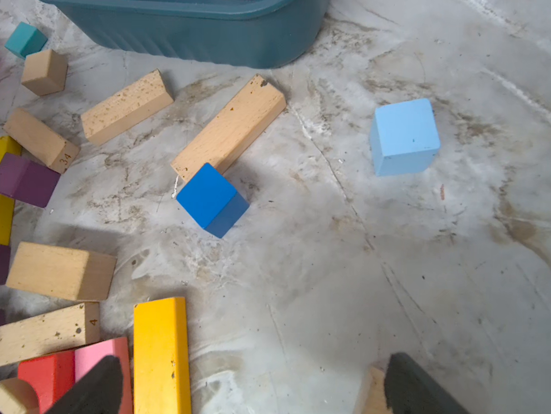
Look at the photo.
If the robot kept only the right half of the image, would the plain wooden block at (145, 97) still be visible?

No.

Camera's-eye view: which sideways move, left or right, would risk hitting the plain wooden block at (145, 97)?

Left.

